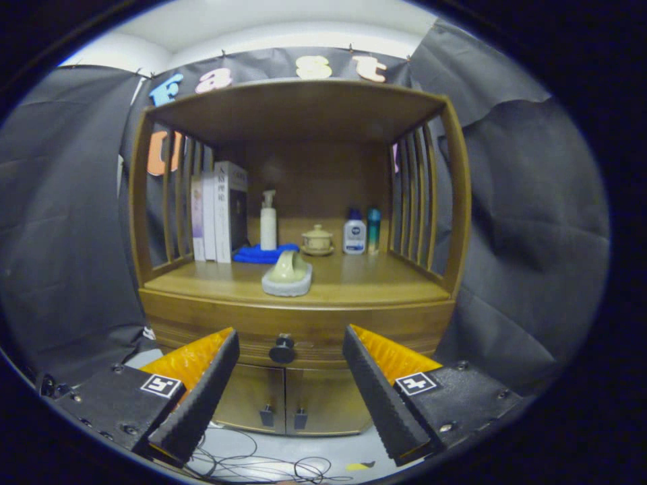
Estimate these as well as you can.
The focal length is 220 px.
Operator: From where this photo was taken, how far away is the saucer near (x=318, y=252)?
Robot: 56.7 centimetres
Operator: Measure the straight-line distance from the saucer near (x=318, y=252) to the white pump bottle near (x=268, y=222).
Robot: 16.5 centimetres
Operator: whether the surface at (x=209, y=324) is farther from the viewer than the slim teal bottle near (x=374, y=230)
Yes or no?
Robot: no
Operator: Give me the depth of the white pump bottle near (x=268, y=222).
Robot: 57.4 centimetres
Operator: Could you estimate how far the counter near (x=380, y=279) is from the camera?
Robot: 39.4 centimetres
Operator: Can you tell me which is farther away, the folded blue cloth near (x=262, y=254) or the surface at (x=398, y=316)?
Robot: the folded blue cloth near (x=262, y=254)
